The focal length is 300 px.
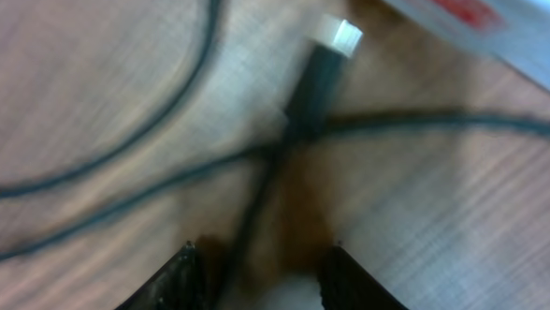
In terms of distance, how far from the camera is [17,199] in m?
0.103

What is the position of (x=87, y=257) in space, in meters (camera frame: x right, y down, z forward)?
(-0.065, 0.036, 0.104)

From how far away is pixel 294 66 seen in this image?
3.64 inches

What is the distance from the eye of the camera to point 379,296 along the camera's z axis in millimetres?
63

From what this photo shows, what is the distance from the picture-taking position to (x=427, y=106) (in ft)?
0.301

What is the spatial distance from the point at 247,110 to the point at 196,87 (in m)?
0.018

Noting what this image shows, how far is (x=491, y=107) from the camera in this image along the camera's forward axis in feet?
0.298

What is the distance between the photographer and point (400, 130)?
93 mm

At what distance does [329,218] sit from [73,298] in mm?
95

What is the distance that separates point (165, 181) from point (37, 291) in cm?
6.4

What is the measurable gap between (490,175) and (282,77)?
2.76 inches

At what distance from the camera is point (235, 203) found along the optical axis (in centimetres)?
9.9

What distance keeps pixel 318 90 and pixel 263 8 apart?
0.030 metres

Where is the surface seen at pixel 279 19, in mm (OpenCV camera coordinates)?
(1, -41, 91)

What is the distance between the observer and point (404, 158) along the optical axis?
0.094m

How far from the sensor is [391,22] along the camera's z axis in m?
0.089

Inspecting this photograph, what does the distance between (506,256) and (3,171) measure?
0.553ft

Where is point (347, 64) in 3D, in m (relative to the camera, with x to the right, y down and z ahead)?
(0.022, -0.027, 0.091)
